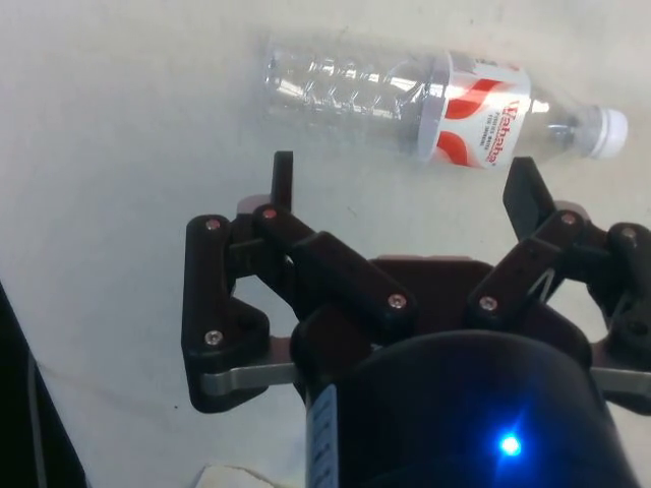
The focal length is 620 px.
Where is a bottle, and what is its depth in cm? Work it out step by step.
Pixel: (453, 107)
Edges: (265, 86), (627, 128)
Size in pixels = sqrt((627 - 265)^2 + (128 - 86)^2) = 364 px
True size ≈ 22.3 cm
Distance = focal length * true size / size in pixels = 620 * 22.3 / 364 = 38.0 cm
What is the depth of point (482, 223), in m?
0.475
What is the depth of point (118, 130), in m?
0.442
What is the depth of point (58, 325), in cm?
54.9
